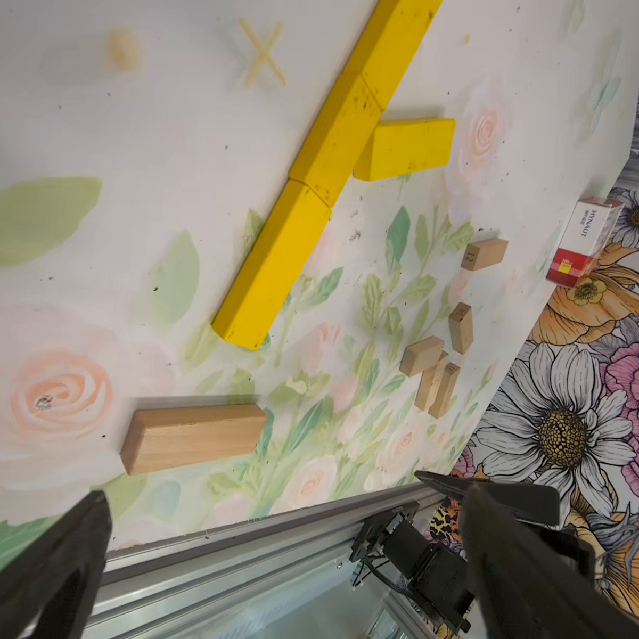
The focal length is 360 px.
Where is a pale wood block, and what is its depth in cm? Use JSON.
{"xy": [174, 437], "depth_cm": 20.2}
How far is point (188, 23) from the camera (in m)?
0.139
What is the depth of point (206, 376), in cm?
21.8
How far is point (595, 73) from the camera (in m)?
0.430
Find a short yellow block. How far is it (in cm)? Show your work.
Position in the image: (349, 116)
Edges: (312, 124), (361, 150)
Apparent span = sqrt((361 - 312)^2 + (150 - 124)^2) = 55 px
Actual span ≈ 3.1 cm
Depth = focal length * actual span / apparent span = 360 * 3.1 / 55 = 20.3 cm
